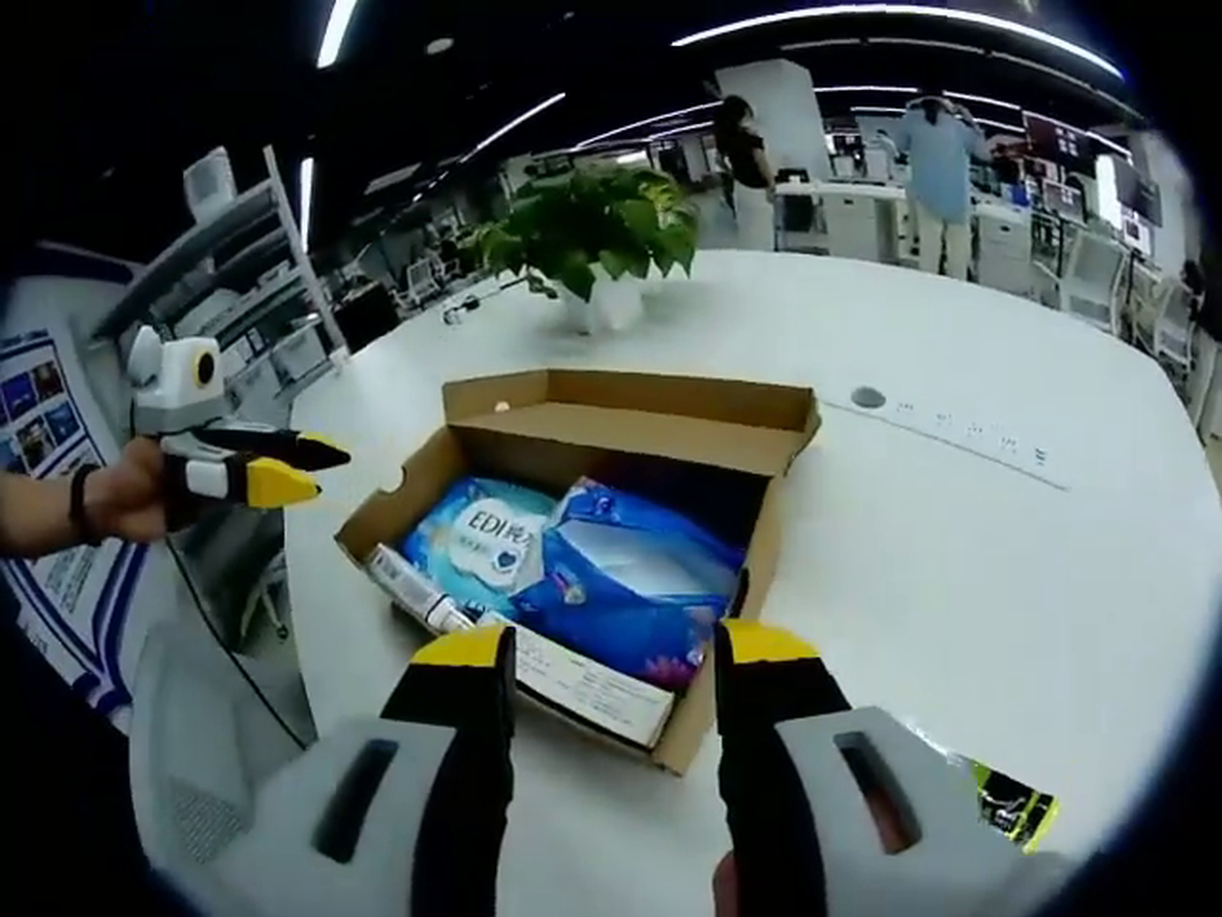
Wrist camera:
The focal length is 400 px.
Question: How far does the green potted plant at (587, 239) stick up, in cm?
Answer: 25.5 centimetres

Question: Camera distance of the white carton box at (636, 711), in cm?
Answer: 14.8 centimetres

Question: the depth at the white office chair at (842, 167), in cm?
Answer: 342.8 centimetres

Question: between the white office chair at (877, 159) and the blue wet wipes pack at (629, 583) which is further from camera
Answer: The white office chair

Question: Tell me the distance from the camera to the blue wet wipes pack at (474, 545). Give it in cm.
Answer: 30.4 centimetres

